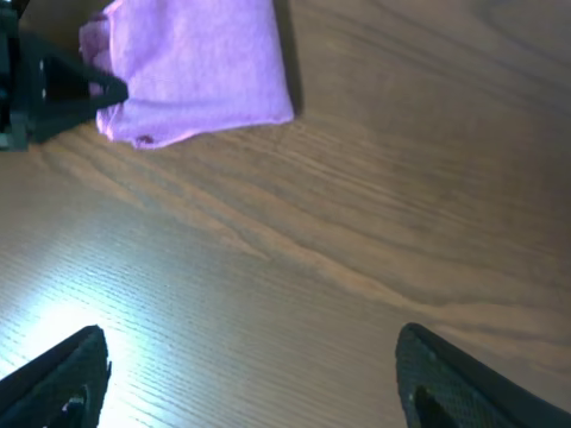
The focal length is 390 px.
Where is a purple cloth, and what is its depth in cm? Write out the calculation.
Pixel: (193, 52)
Opposite edges: (120, 77), (279, 47)
Size in the image = √((279 − 120)² + (77 − 47)²) = 162 px
Actual size ≈ 13.1 cm
Depth = focal length × actual size ÷ size in the image = 390 × 13.1 ÷ 162 = 31.5 cm
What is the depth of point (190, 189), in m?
0.317
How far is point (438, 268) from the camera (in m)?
0.304
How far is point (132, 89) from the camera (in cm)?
31.1
